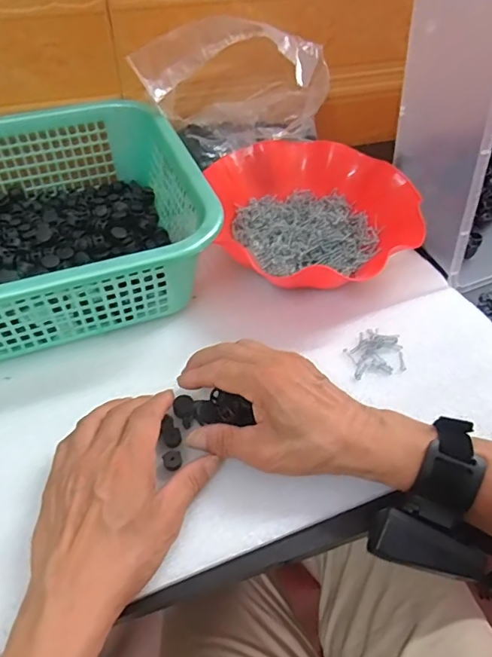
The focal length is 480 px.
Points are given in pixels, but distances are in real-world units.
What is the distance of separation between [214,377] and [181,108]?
0.39 m

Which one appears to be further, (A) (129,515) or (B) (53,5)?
(B) (53,5)

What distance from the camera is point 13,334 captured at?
0.39 m

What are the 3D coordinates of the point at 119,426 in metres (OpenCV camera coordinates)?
(-0.087, 0.068, 0.336)

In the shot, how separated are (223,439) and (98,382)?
133 mm

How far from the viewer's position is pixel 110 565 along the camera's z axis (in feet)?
0.91

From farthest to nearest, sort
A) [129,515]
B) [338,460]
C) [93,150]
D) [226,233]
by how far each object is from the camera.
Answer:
[93,150]
[226,233]
[338,460]
[129,515]

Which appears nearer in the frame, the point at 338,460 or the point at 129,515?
the point at 129,515

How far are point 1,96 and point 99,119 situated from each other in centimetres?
10.3

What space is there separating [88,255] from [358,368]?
0.940 ft

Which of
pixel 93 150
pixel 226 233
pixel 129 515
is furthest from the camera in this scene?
pixel 93 150

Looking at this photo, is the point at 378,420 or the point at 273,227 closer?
the point at 378,420

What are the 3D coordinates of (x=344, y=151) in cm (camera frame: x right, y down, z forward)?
(11.2, -20.3, 55.5)

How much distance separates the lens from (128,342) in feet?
1.42

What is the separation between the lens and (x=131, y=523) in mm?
291

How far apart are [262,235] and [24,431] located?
296mm

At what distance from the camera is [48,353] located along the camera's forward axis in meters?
0.43

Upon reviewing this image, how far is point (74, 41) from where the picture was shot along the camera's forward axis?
508mm

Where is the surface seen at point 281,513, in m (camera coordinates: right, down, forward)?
(0.025, 0.131, 0.344)

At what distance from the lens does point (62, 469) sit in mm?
324

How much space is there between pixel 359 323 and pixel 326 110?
14.40 inches

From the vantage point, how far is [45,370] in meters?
0.42

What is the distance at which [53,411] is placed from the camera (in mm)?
397
